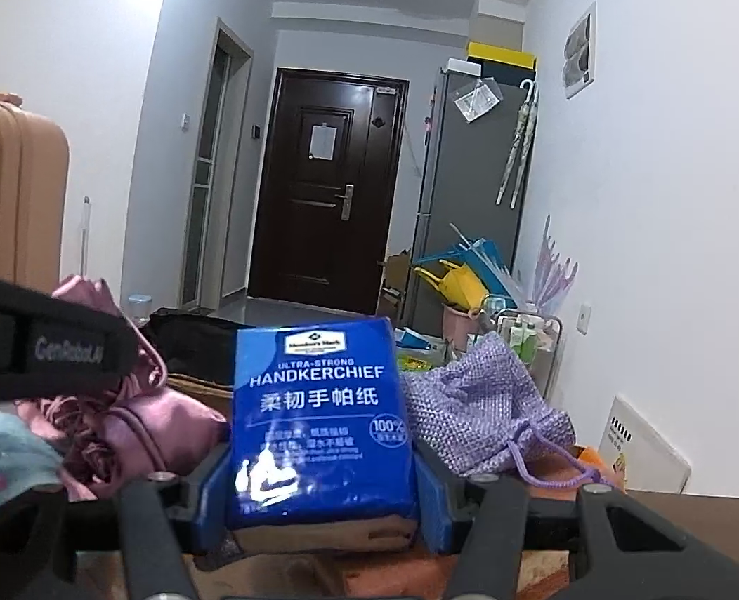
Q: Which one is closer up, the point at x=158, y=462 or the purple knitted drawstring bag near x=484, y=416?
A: The point at x=158, y=462
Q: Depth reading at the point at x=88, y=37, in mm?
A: 2235 millimeters
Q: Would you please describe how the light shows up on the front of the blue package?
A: Bright white glare reflects off its shiny front, mostly toward the lower left.
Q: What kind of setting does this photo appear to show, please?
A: A home interior near an entrance door
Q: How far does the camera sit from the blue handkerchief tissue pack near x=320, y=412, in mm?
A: 134 millimeters
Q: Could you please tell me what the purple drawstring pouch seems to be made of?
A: It seems to be made of knitted or woven yarn.
